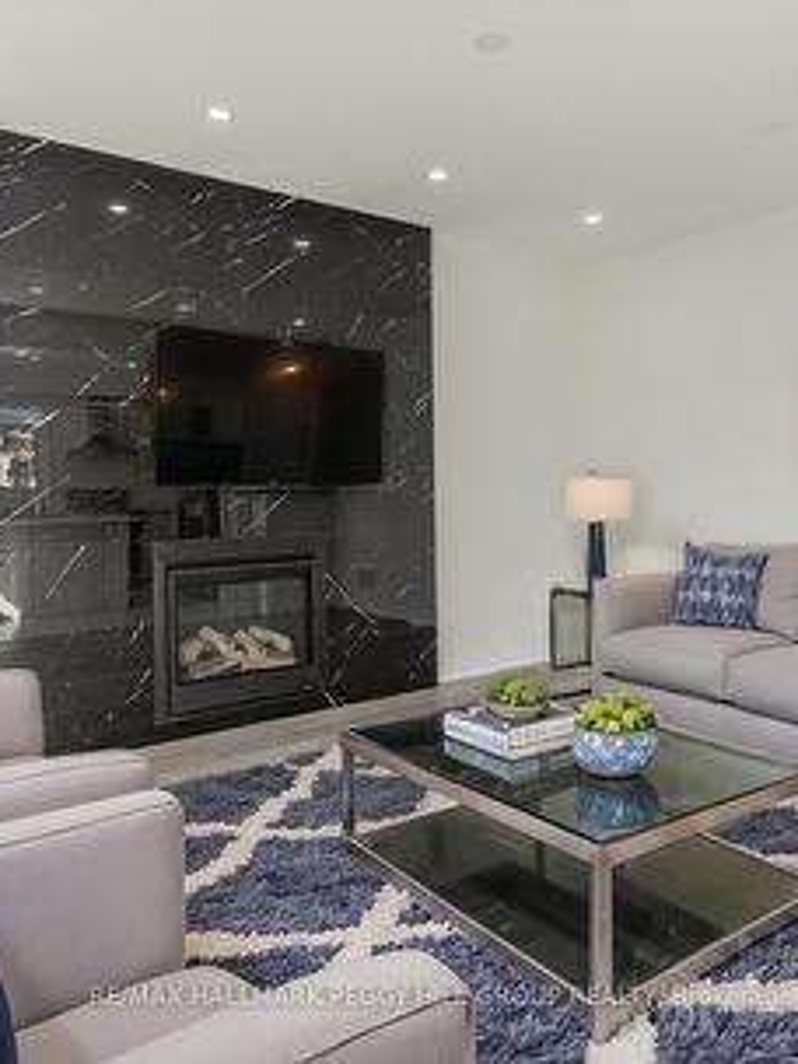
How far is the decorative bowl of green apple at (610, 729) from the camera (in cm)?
243.9
